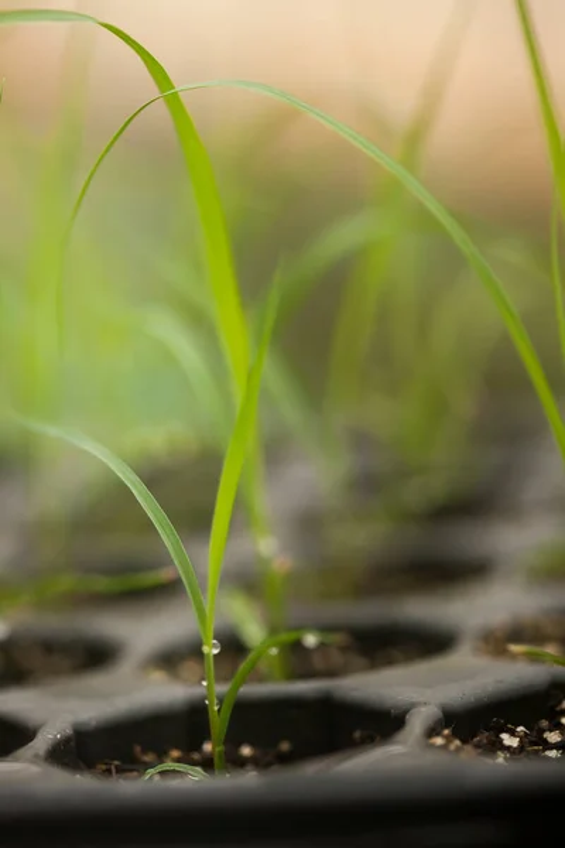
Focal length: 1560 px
Let me know the depth of the spot at pixel (428, 609). Report lengths in cm. Digits only.
Answer: 27.8
Let me know the depth of the curved grass blade near (238, 458). Report lengths in cm. Digits only.
Answer: 19.9
Let me know the depth of the spot at pixel (343, 619). Report lengths in cm. Digits only.
Answer: 27.9
Let me know the depth of the spot at pixel (480, 612). Report lengths in cm. Digits only.
Answer: 27.5
Let me know the depth of the green sprout in soil near (213, 544). Report lengths in cm. Digits only.
Answer: 20.0
Let me know the depth of the narrow leaf blade near (143, 502). Report lengths in cm. Digits only.
Answer: 20.1
Camera distance of the spot at pixel (189, 708), in cm? Digits only.
Answer: 23.0
